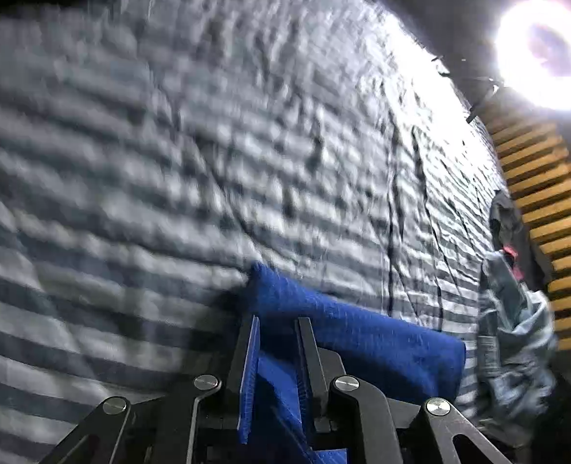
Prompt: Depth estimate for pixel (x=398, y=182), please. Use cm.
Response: 32.7cm.

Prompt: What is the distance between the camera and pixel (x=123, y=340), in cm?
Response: 12.9cm.

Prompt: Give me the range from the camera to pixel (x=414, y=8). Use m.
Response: 0.988m.

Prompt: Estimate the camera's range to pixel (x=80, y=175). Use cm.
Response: 13.7cm.

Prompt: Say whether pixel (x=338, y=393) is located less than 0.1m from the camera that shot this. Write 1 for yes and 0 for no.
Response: 1

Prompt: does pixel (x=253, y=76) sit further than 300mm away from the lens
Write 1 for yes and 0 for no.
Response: 0

